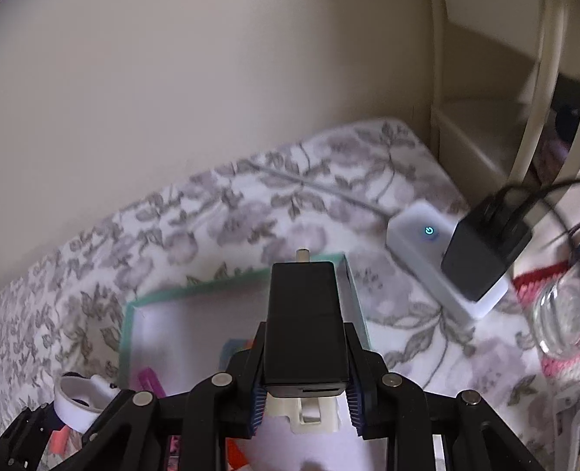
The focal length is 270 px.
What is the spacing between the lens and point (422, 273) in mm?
198

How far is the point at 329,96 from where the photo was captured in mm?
350

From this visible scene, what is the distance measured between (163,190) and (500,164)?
1.578 feet

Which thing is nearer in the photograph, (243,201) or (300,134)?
(243,201)

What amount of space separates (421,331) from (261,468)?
0.167m

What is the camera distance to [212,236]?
11.77 inches

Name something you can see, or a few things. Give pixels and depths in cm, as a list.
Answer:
- black rectangular adapter (305,322): 9.1 cm
- white power strip (424,249): 19.4 cm

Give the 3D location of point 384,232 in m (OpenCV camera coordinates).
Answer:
(0.090, -0.004, 0.245)

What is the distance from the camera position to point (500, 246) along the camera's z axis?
11.2 cm

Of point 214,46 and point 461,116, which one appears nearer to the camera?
point 214,46

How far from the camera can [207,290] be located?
23.3 centimetres

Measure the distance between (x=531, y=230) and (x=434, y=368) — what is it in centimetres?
12.3

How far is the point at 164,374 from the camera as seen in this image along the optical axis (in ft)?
0.691

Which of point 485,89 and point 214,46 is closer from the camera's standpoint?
point 214,46

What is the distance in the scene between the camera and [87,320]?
11.01 inches

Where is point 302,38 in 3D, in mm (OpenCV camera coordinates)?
(13, -264, 284)

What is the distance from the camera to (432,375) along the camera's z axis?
159 mm

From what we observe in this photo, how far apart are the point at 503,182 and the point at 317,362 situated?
0.303 meters
